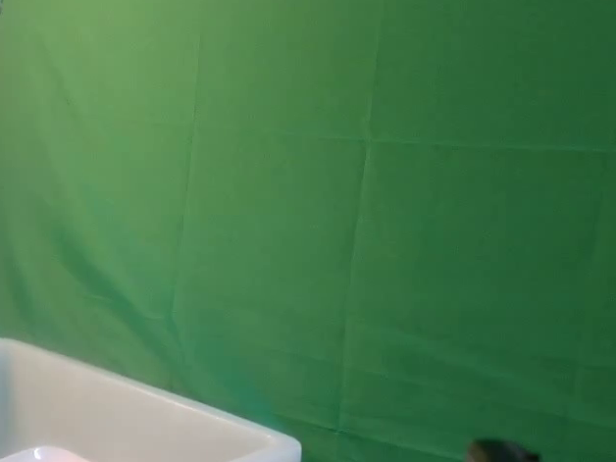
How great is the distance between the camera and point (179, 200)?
2.733 feet

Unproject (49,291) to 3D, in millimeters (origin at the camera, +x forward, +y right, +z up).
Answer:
(903, -266, -63)

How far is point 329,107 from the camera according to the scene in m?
0.757

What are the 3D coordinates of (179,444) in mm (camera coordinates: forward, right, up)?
(801, -118, -196)

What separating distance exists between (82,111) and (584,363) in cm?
53.0

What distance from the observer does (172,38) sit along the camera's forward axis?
0.834m

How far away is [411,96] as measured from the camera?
721 millimetres

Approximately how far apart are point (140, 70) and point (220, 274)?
213 mm

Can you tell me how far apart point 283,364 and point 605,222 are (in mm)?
294

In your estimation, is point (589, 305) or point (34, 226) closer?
point (589, 305)

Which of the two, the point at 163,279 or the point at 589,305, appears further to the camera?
the point at 163,279

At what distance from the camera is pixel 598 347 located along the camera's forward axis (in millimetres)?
656

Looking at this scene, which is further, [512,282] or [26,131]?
[26,131]

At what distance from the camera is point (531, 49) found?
67.6cm

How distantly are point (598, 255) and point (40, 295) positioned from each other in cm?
54.8

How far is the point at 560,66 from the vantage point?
2.186 ft

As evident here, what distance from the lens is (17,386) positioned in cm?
90.6

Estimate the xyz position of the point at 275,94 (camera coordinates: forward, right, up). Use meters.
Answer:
(0.781, -0.029, 0.119)

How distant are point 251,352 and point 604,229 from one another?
0.319 m

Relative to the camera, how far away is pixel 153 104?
845 millimetres

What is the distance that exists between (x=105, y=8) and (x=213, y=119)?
17.1 cm
